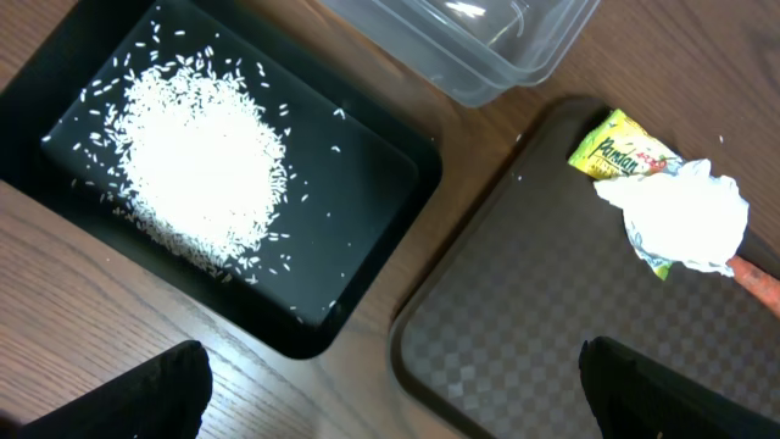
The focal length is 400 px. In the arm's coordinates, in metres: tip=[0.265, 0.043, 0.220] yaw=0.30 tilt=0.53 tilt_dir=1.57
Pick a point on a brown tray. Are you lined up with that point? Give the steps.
Brown tray: pixel (540, 284)
Where the gripper would land: (344, 274)
Error right in the image ≈ 0.167 m
Error up in the image ≈ -0.010 m
Image right, in the arm's axes = (cos(yaw), sin(yaw)) = (cos(0.30), sin(0.30)) = (0.955, 0.296)
Image up, in the arm's axes = (-sin(yaw), cos(yaw)) = (-0.296, 0.955)
Move = error right · image right + error up · image up = 0.167 · (0.955, 0.296) + (-0.010) · (-0.296, 0.955) = (0.162, 0.040) m
Goal = tip + move = (0.265, 0.043) + (0.162, 0.040) = (0.427, 0.083) m
Distance to move = √(0.162² + 0.040²) = 0.167 m
Lined up (within 0.02 m)? 0.167 ≥ 0.02, so no
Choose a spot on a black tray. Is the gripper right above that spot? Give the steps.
Black tray: pixel (369, 183)
Where the gripper would land: (344, 274)
Error right in the image ≈ 0.020 m
Error up in the image ≈ 0.073 m
Image right, in the arm's axes = (cos(yaw), sin(yaw)) = (cos(0.30), sin(0.30)) = (0.955, 0.296)
Image up, in the arm's axes = (-sin(yaw), cos(yaw)) = (-0.296, 0.955)
Move = error right · image right + error up · image up = 0.020 · (0.955, 0.296) + 0.073 · (-0.296, 0.955) = (-0.003, 0.076) m
Goal = tip + move = (0.265, 0.043) + (-0.003, 0.076) = (0.262, 0.119) m
Distance to move = √((-0.003)² + 0.076²) = 0.076 m
Lined up (within 0.02 m)? 0.076 ≥ 0.02, so no
